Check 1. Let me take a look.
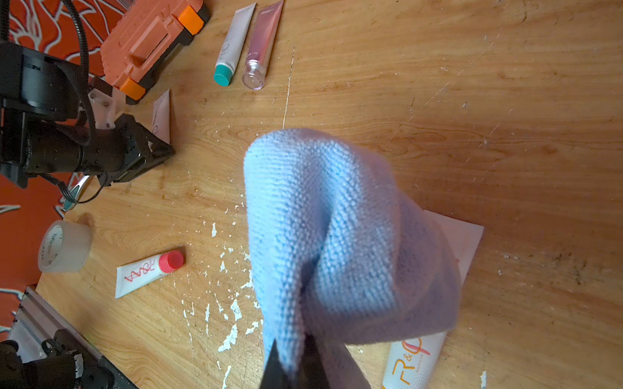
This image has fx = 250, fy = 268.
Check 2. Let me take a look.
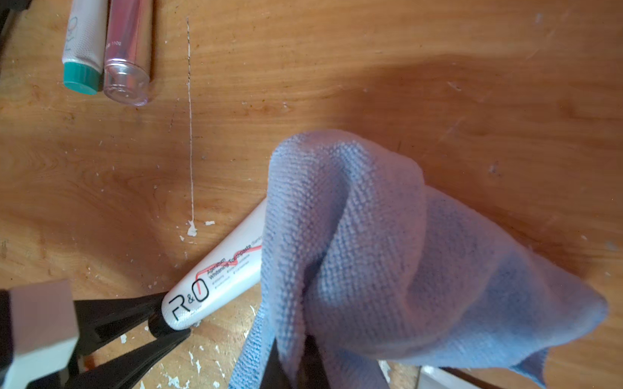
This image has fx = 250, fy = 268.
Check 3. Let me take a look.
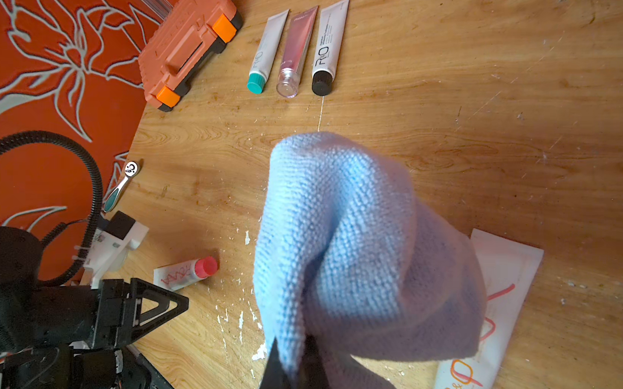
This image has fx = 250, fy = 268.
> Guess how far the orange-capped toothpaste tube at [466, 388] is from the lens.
About 202mm
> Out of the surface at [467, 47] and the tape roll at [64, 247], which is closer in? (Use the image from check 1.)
The surface at [467, 47]
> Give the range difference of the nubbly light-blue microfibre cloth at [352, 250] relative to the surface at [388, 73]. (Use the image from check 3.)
About -261mm
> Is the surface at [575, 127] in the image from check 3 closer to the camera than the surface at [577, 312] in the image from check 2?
No
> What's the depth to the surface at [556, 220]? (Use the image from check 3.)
About 227mm
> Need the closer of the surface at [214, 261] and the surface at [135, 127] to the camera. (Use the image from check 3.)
The surface at [214, 261]
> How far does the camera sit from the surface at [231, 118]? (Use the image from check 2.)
About 206mm
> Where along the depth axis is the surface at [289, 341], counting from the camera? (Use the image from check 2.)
About 70mm
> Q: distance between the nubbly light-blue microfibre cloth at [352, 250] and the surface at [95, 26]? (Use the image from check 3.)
About 834mm
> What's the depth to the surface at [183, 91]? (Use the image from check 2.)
About 223mm
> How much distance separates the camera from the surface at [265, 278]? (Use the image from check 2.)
About 81mm
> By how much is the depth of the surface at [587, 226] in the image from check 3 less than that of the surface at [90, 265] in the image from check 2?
48mm
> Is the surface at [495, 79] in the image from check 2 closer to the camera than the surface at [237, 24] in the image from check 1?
Yes
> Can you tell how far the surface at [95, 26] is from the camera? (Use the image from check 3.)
About 582mm
